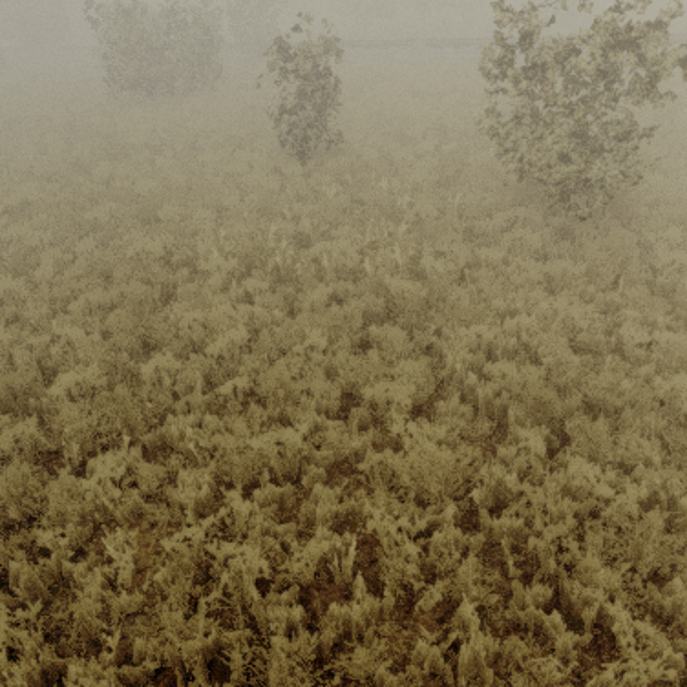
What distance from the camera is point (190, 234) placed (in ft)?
37.5

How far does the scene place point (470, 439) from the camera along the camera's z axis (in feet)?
21.8

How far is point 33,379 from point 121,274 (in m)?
2.74

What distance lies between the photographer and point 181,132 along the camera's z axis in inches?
674

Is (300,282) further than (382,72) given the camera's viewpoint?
No

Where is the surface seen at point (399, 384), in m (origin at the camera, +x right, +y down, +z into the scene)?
(0.60, 0.45, 6.78)

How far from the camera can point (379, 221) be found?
1038cm

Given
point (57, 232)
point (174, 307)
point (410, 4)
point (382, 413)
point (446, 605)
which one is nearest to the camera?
point (446, 605)

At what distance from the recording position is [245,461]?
241 inches

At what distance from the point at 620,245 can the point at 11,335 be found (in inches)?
363

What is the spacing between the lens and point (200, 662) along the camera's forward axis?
440cm

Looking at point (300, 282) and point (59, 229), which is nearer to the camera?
point (300, 282)

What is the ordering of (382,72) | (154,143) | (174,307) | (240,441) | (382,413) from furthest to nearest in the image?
1. (382,72)
2. (154,143)
3. (174,307)
4. (382,413)
5. (240,441)

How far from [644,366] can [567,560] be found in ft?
11.6

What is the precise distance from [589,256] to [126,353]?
692 centimetres

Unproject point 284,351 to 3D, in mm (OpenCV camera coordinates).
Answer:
(-853, 92, 7991)

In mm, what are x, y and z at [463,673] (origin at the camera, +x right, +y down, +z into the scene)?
(840, 2385, 4474)

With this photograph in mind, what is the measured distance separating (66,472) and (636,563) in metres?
5.39

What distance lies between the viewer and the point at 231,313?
8205 mm

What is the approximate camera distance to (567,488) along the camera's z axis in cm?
574

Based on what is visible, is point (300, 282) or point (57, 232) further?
point (57, 232)
